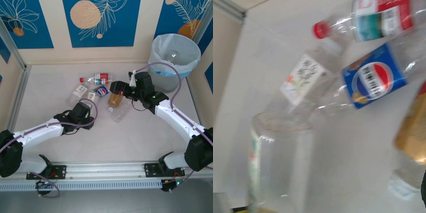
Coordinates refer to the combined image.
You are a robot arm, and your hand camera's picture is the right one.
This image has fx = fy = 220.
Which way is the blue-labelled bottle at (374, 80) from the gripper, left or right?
right
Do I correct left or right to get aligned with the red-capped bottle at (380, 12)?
right
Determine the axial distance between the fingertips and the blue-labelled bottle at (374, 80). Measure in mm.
roughly 206 mm
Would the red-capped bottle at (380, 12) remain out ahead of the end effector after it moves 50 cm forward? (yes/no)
no
